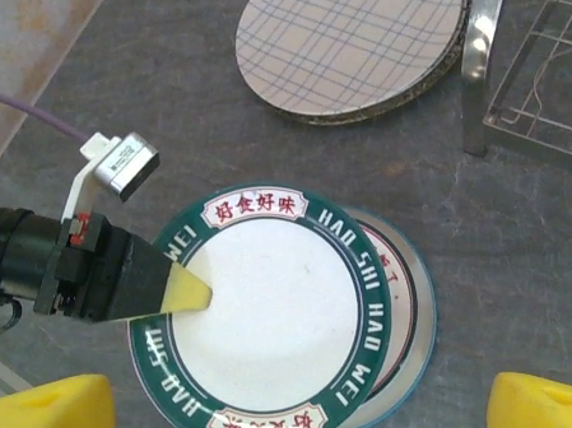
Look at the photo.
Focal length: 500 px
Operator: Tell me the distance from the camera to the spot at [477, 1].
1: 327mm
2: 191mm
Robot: 1
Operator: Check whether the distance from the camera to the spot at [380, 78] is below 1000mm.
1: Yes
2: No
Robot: 1
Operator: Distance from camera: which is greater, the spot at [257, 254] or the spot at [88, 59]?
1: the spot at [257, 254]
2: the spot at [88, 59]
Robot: 2
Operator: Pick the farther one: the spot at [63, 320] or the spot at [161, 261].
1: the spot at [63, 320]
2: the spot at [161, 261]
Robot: 1
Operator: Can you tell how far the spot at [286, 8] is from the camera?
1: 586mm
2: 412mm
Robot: 1
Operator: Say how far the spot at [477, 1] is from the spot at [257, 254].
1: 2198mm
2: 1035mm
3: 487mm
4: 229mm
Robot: 4
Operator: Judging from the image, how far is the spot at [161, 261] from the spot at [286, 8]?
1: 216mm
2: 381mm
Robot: 2
